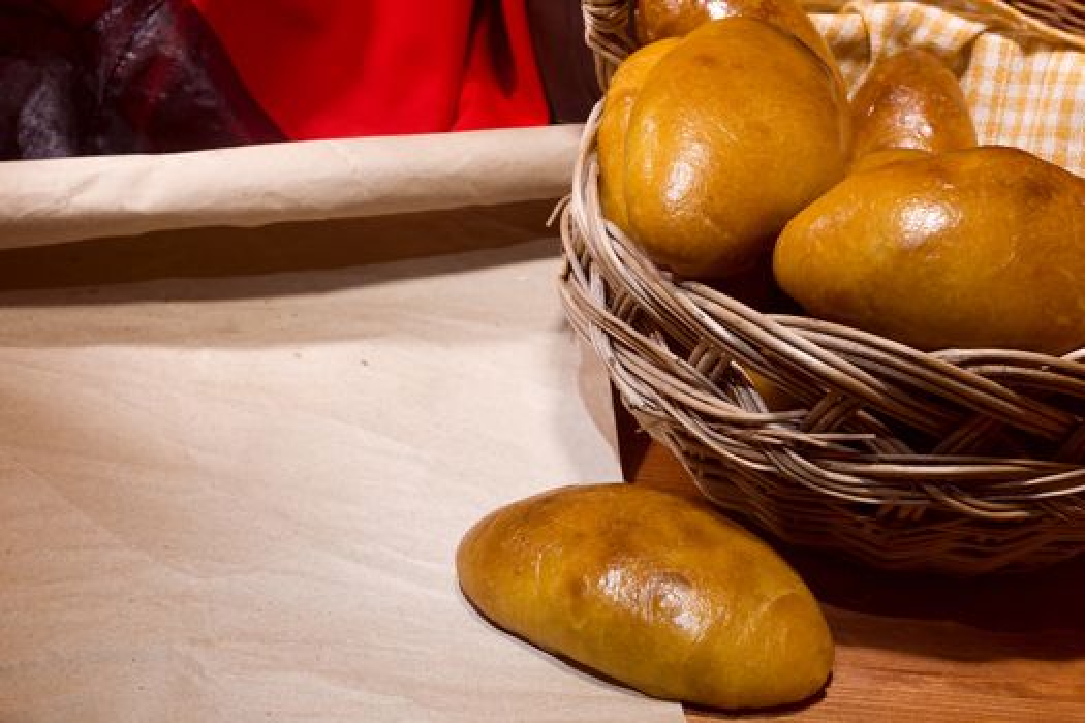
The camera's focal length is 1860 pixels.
* **the golden brown bread roll at (652, 595) z-depth:** 60.2 centimetres
* **camera range to the surface at (1003, 428):** 58.1 centimetres
* **measured distance the surface at (1003, 428) to the golden brown bread roll at (652, 595):** 12.3 centimetres
* **camera-nearest of the surface at (928, 300) and the surface at (457, 507):** The surface at (928, 300)
* **the surface at (782, 608) camera range:** 60.4 centimetres
* **direct distance the surface at (457, 507)–the surface at (928, 300):** 22.3 centimetres
